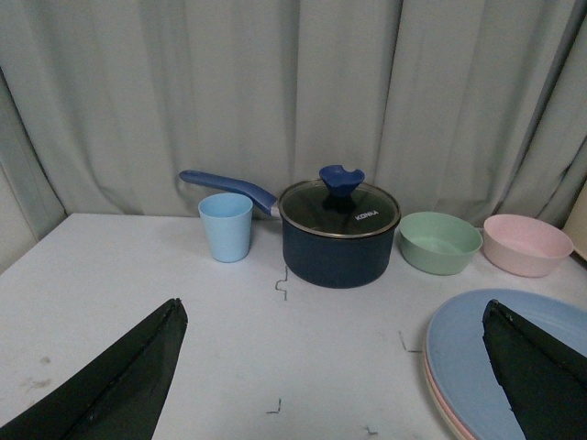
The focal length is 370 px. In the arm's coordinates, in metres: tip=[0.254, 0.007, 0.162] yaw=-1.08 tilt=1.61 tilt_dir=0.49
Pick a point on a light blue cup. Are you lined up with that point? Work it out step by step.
Light blue cup: pixel (223, 243)
Spot straight below the gripper: below the image
Error right in the image ≈ -0.099 m
Error up in the image ≈ 0.374 m
Image right, in the arm's axes = (cos(yaw), sin(yaw)) = (cos(-1.08), sin(-1.08)) = (0.471, -0.882)
Image up, in the arm's axes = (-sin(yaw), cos(yaw)) = (0.882, 0.471)
Move = error right × image right + error up × image up = -0.099 × (0.471, -0.882) + 0.374 × (0.882, 0.471) = (0.283, 0.263) m
Target = tip + move = (0.254, 0.007) + (0.283, 0.263) = (0.537, 0.270) m
Length of the move = √(0.283² + 0.263²) = 0.386 m
Lined up (within 0.02 m)? 0.386 ≥ 0.02, so no
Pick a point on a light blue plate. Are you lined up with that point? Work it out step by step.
Light blue plate: pixel (447, 336)
Spot straight below the gripper: below the image
Error right in the image ≈ 0.174 m
Error up in the image ≈ 0.222 m
Image right, in the arm's axes = (cos(yaw), sin(yaw)) = (cos(-1.08), sin(-1.08)) = (0.471, -0.882)
Image up, in the arm's axes = (-sin(yaw), cos(yaw)) = (0.882, 0.471)
Move = error right × image right + error up × image up = 0.174 × (0.471, -0.882) + 0.222 × (0.882, 0.471) = (0.278, -0.049) m
Target = tip + move = (0.254, 0.007) + (0.278, -0.049) = (0.532, -0.042) m
Length of the move = √(0.278² + (-0.049)²) = 0.282 m
Lined up (within 0.02 m)? 0.282 ≥ 0.02, so no
